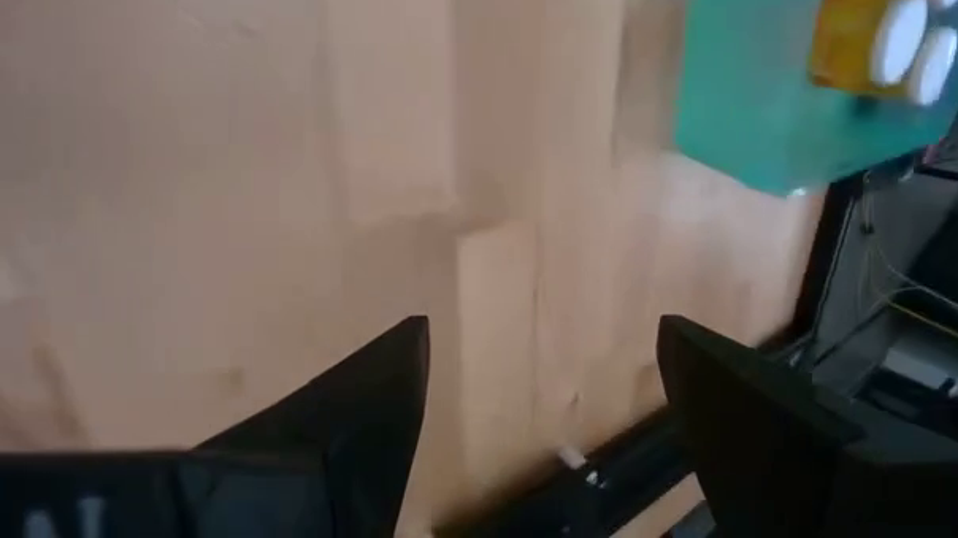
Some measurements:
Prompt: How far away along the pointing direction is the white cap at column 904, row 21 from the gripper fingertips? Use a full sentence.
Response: The forward offset of the white cap at column 904, row 21 from the gripper's fingertips along the tool axis is 19.6 cm.

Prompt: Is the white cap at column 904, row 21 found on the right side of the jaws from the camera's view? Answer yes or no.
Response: Yes

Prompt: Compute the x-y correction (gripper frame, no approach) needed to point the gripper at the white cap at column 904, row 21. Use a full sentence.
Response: The in-plane displacement from the gripper axis to the white cap at column 904, row 21 amounts to 19.9 cm right and 7.4 cm up.

